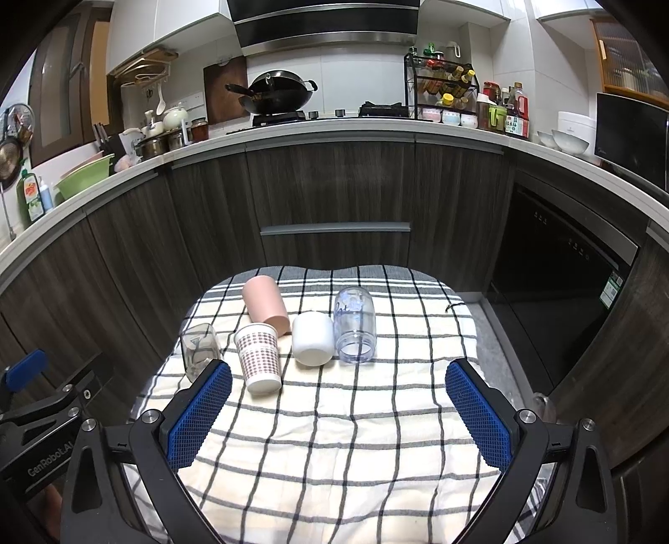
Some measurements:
<question>Can you measure the checked cloth at (334, 439) to point (381, 314)?</question>
<answer>Estimated: 25.5 centimetres.</answer>
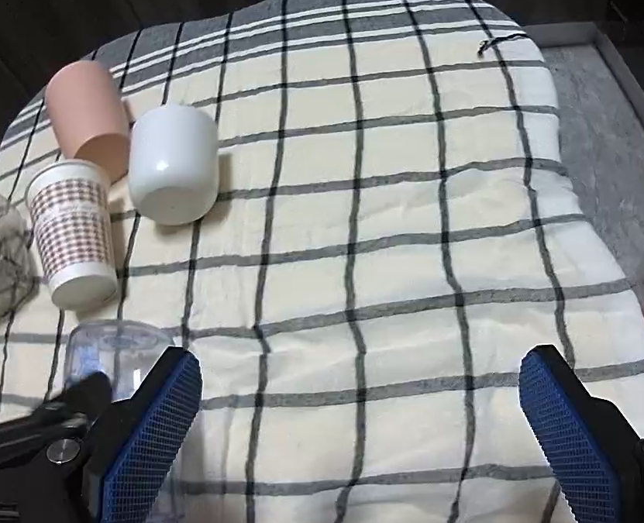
<question>Can you measure point (467, 421) to point (376, 476)?</question>
<answer>Estimated: 5.7 centimetres.</answer>
